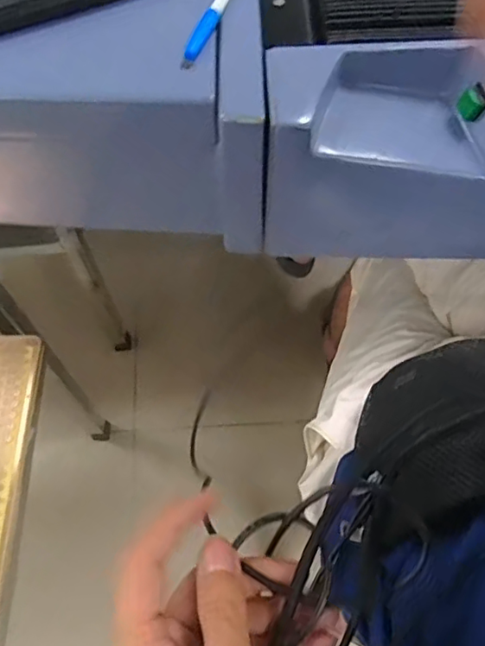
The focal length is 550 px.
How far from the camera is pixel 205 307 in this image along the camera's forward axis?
48.70 inches

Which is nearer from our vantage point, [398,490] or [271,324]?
[398,490]

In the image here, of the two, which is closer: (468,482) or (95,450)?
(468,482)

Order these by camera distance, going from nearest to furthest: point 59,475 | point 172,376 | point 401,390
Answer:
1. point 401,390
2. point 59,475
3. point 172,376

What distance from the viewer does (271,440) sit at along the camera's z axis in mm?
1283

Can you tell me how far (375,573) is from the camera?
1.307ft

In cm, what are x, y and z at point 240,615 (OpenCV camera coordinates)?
(-0.1, 12.3, 23.8)

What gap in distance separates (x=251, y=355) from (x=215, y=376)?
9.5 centimetres

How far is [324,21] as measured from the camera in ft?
1.310

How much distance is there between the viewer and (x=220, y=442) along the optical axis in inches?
50.03

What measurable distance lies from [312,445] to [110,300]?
740 millimetres

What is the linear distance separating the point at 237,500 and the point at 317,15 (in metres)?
1.077

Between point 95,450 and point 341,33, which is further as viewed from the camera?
point 95,450

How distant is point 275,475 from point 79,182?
3.237 feet

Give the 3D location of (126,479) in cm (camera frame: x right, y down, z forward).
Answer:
(-25.6, 34.4, 121.2)

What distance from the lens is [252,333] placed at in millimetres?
1247

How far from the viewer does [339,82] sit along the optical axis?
394mm

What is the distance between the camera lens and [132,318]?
1.236 meters

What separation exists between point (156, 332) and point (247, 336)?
0.205 meters

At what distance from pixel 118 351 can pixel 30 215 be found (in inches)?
30.28

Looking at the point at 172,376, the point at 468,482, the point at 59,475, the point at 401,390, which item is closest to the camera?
the point at 468,482

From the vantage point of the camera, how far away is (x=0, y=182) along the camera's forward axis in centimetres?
44.9

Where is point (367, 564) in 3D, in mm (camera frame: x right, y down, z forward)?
(88, 171, 401)
